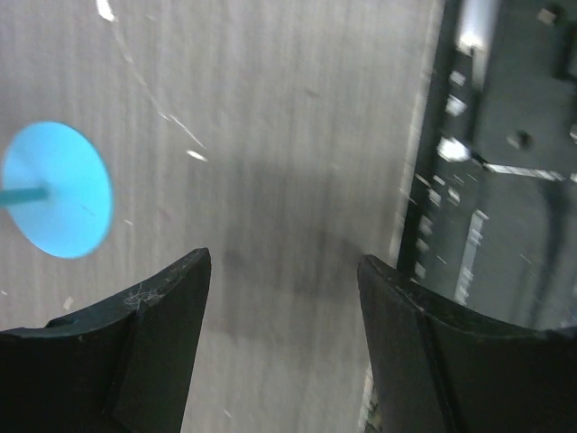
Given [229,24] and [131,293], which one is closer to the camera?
[131,293]

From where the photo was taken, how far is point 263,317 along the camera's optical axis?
0.558ft

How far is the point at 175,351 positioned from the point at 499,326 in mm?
85

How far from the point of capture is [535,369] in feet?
0.159

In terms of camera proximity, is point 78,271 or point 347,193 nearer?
point 347,193

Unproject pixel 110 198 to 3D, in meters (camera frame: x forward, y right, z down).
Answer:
(0.180, -0.091, -0.010)

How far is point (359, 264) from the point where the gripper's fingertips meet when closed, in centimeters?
3.2

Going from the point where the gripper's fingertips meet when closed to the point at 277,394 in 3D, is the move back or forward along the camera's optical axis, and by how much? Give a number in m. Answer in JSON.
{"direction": "forward", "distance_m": 0.027}

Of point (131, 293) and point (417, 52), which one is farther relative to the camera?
point (417, 52)

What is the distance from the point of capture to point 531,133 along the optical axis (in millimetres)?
125

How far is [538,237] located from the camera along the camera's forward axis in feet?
0.432

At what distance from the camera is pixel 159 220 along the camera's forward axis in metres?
0.175

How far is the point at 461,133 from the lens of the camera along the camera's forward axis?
0.433 feet

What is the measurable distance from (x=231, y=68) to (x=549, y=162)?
129 millimetres

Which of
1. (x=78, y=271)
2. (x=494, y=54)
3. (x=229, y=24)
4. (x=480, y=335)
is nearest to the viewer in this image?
(x=480, y=335)

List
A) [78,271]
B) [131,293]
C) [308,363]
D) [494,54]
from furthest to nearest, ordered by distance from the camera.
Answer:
[78,271]
[308,363]
[494,54]
[131,293]

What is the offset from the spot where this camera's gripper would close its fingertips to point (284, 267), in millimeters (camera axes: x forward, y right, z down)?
(13, 0, 6)

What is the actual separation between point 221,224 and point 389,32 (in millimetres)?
106

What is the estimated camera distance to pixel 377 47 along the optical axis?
134 millimetres

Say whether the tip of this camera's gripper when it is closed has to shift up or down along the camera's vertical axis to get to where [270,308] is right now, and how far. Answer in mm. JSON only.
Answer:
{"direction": "down", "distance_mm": 26}

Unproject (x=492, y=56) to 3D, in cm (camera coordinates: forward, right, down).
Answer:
(12.4, 7.2, -5.7)

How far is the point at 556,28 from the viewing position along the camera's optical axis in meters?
0.117

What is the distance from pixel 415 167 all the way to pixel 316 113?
1.77 inches

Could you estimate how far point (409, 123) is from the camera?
0.136 m

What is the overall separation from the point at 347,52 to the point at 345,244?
7.8cm

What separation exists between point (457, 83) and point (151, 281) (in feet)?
0.413

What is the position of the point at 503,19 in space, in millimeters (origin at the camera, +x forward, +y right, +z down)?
(121, 74, -69)
